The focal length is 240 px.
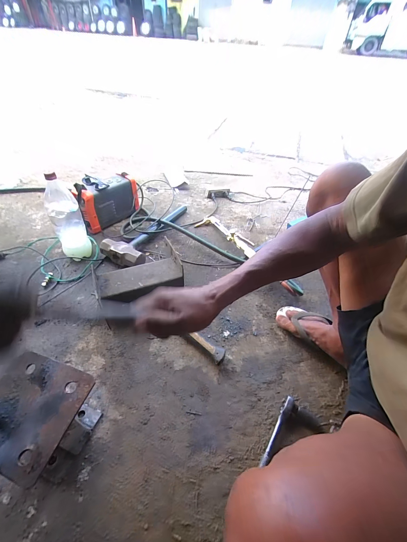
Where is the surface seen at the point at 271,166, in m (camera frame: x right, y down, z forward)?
(0.508, -0.786, 1.804)

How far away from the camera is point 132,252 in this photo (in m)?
0.803

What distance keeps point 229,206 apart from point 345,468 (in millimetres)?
1069

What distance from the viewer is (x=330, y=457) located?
0.693 feet

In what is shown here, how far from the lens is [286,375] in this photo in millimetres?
590

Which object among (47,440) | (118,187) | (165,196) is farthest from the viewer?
(165,196)

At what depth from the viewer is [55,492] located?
43.4 cm

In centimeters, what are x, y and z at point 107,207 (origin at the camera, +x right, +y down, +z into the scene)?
(-38.1, -24.9, 94.8)

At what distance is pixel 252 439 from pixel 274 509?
0.391 m

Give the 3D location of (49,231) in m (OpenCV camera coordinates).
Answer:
(-0.612, -0.159, 0.954)

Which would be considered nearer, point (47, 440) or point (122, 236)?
point (47, 440)

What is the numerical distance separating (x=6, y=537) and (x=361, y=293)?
0.734 metres

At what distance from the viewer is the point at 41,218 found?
1016mm

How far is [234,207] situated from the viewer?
3.776ft

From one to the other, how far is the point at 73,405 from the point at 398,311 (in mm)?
415

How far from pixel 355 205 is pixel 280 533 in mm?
342

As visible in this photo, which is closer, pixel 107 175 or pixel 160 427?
pixel 160 427

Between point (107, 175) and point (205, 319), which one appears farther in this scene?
point (107, 175)

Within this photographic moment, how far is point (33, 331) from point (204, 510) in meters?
0.570

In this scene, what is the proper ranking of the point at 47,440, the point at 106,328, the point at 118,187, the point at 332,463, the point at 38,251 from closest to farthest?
1. the point at 332,463
2. the point at 47,440
3. the point at 106,328
4. the point at 38,251
5. the point at 118,187

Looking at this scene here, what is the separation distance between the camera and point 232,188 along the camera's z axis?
1.464 meters

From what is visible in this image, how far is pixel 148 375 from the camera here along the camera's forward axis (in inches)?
22.99

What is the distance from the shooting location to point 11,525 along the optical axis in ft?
1.325
